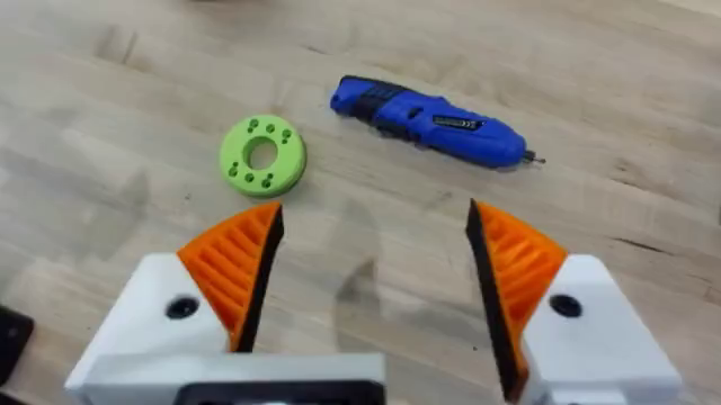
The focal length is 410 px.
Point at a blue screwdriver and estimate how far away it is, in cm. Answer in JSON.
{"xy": [428, 116], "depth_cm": 41.1}
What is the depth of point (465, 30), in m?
0.476
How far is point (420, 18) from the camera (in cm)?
48.1
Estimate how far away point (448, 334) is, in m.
0.402
